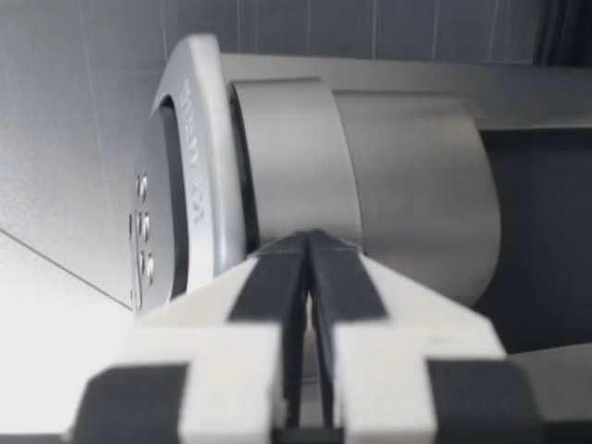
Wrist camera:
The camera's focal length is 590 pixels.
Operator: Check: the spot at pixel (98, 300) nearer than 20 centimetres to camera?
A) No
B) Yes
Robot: A) No
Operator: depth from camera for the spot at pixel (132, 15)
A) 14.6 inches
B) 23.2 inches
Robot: A) 14.6 inches
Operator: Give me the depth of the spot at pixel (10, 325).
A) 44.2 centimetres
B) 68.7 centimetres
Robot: A) 44.2 centimetres
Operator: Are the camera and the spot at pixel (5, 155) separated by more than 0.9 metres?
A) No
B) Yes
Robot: A) No
